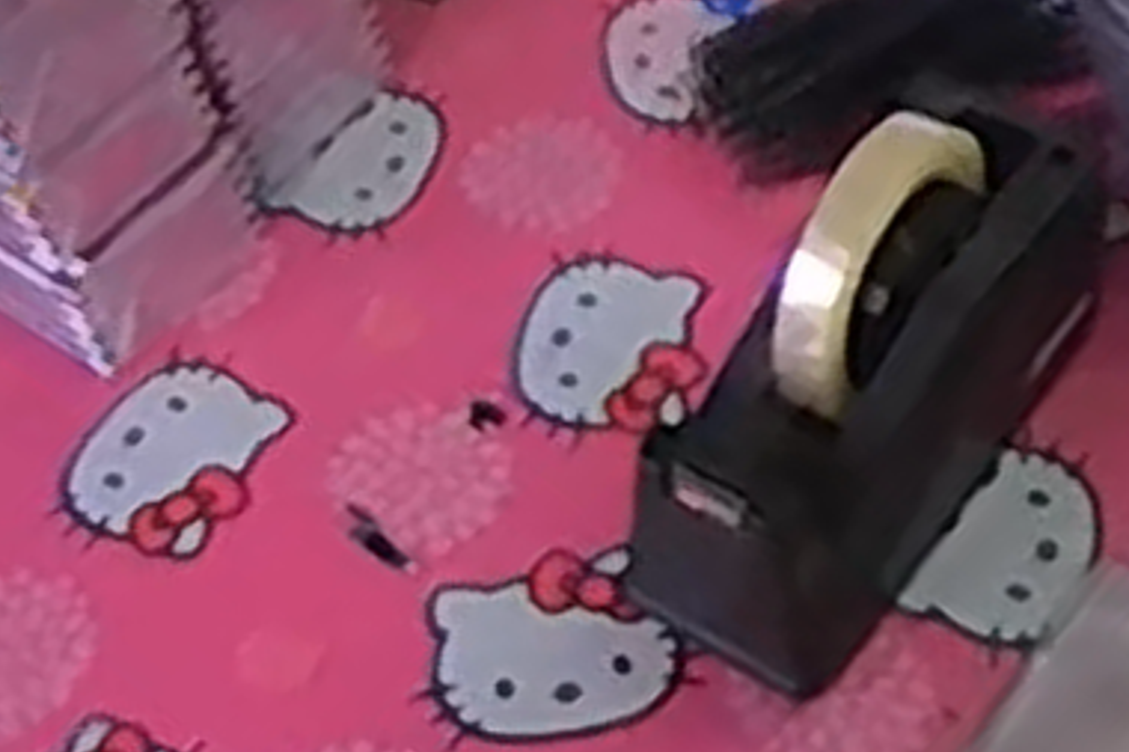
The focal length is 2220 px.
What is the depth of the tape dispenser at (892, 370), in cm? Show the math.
Endpoints: (1047, 123), (690, 643)
True size ≈ 21.3 cm
Size in the image = √((1047 − 690)² + (643 − 123)²) = 631 px
Distance from the camera = focal length × true size ÷ size in the image = 2220 × 21.3 ÷ 631 = 74.9 cm
